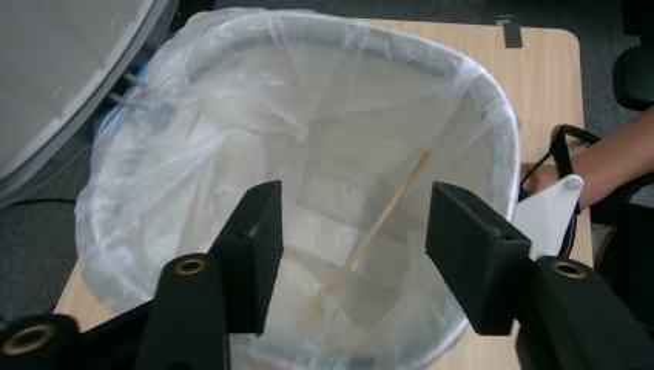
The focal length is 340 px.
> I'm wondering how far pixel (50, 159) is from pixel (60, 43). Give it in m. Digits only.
0.054
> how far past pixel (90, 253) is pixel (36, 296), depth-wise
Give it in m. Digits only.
0.960
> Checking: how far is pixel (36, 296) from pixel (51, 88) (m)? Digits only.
1.362
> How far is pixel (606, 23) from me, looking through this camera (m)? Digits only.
1.199
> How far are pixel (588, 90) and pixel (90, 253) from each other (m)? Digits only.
1.426
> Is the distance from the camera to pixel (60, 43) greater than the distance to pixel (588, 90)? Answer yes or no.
no
